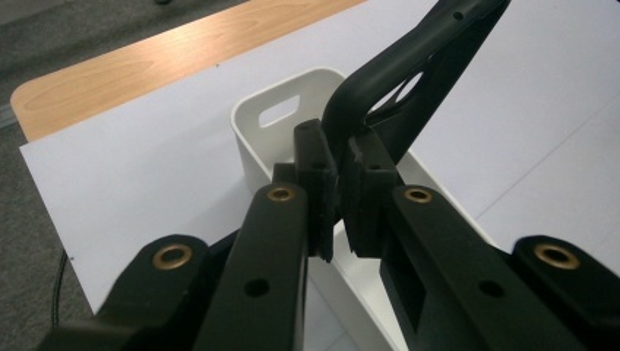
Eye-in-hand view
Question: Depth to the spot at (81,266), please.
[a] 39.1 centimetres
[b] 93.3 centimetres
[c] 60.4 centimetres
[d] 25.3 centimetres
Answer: d

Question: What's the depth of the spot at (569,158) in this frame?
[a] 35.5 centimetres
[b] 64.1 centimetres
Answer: a

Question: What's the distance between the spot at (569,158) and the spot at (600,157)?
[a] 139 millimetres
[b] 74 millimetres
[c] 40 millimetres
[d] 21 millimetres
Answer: c

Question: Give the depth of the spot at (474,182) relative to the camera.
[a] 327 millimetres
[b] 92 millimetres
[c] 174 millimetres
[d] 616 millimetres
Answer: a

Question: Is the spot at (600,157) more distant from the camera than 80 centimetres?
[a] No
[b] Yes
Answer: a

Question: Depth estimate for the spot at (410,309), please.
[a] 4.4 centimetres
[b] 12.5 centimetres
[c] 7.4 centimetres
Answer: c

